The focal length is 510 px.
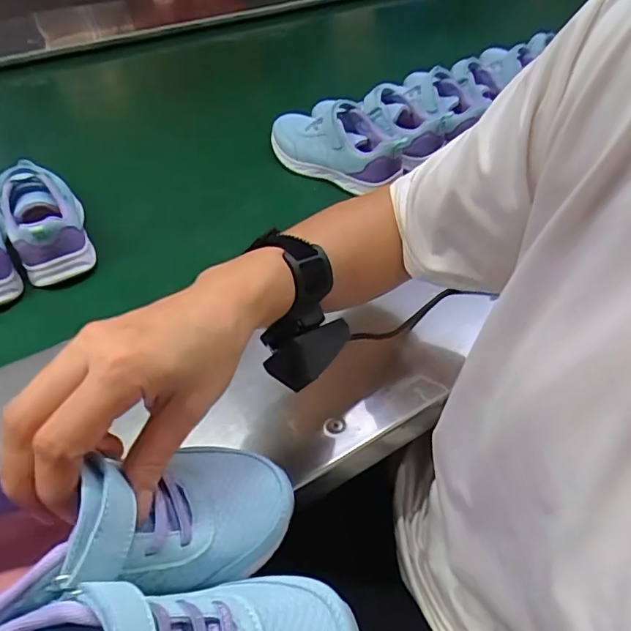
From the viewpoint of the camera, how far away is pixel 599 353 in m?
0.227

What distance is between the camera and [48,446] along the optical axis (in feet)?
0.673

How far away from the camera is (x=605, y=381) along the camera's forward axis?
22.4cm

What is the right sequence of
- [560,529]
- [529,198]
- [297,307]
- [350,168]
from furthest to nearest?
[350,168] → [297,307] → [529,198] → [560,529]

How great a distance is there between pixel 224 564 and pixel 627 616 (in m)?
0.182

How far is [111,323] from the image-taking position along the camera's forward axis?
0.238 m

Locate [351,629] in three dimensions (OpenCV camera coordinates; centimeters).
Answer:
(1.7, 15.2, 24.9)

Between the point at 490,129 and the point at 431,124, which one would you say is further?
the point at 431,124

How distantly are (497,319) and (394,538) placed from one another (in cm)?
25.6

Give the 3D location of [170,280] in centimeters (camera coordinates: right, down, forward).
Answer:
(-18.0, -4.3, 63.9)

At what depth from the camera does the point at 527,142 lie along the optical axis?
0.276 metres

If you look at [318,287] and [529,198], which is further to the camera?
[318,287]

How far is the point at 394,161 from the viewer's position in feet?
2.147

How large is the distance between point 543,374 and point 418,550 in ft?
0.807

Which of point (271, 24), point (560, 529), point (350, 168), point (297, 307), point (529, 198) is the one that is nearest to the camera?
point (560, 529)

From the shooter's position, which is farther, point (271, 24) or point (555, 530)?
point (271, 24)

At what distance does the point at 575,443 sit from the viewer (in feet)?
0.789

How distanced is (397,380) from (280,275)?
0.184 m

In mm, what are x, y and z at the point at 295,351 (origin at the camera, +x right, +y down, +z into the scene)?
(-13, 22, 322)

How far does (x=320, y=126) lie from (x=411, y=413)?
0.426m

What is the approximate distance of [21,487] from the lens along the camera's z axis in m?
0.213

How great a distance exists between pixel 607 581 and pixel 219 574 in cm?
18.0

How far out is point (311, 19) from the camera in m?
1.251
